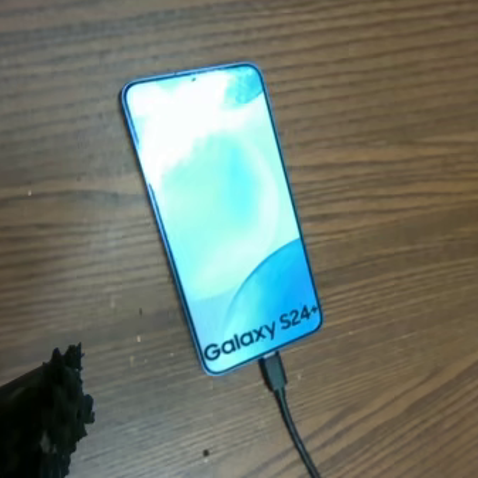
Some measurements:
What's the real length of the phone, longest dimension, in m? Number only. 0.157
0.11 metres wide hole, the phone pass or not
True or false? true
